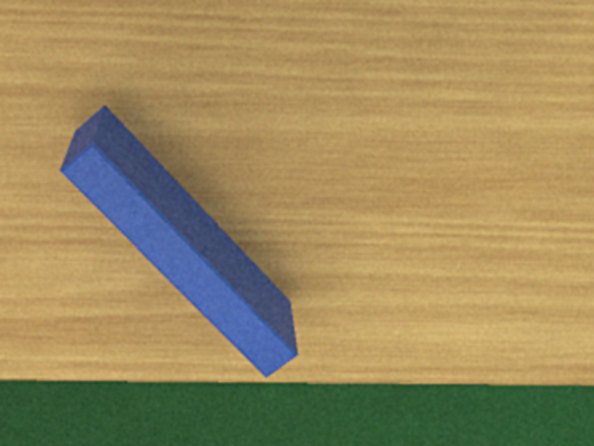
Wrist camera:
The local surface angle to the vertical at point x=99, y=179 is 90 degrees.
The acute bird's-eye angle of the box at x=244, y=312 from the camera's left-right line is 51 degrees.
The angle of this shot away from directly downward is 24 degrees.
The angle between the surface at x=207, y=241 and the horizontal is 90 degrees.
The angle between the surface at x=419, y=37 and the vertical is 90 degrees.
